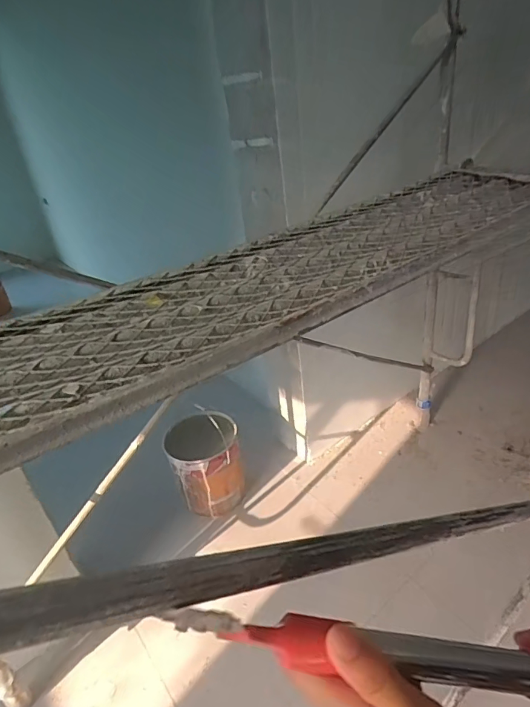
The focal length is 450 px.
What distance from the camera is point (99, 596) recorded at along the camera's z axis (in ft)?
0.609

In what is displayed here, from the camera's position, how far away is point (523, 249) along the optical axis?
1142 mm

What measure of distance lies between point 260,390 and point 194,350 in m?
1.584

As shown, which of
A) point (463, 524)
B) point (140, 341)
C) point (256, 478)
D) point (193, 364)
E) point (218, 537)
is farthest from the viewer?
point (256, 478)

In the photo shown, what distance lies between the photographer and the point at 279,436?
2.347 metres

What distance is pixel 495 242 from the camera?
3.531 feet

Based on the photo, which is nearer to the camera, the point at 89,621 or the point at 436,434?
the point at 89,621

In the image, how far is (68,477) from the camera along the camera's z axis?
1383 mm

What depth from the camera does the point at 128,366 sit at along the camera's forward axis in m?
0.665

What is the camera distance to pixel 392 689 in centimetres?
21.3

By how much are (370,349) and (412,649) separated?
1.855 metres

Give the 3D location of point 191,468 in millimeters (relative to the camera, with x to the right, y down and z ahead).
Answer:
(-285, 446, 1729)

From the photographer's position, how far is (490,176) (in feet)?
4.870

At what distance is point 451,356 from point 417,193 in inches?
37.92

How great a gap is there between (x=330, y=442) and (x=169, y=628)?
1.033 metres

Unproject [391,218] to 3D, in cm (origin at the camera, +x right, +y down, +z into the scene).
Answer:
(34.6, -36.9, 121.9)

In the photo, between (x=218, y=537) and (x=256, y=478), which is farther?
(x=256, y=478)

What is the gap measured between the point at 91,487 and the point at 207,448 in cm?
63.8

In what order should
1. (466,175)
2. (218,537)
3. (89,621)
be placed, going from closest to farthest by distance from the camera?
1. (89,621)
2. (466,175)
3. (218,537)

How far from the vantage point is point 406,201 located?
1.362m

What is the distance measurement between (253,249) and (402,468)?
4.477 ft

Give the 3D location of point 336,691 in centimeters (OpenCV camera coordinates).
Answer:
(3.5, 16.7, 22.0)

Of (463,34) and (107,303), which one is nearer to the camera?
(107,303)
